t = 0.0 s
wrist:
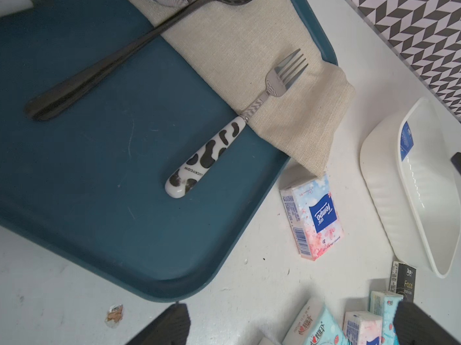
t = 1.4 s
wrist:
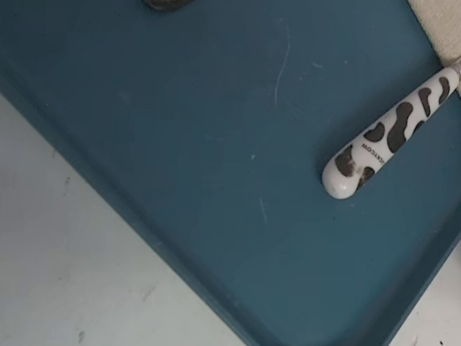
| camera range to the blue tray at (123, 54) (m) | 0.16 |
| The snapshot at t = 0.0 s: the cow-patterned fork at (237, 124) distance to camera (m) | 0.20 |
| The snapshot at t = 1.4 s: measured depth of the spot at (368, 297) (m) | 0.19 |
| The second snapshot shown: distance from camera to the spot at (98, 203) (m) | 0.16 |
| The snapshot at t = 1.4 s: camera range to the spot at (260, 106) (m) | 0.18 |
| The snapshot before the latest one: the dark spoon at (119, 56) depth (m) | 0.17 |
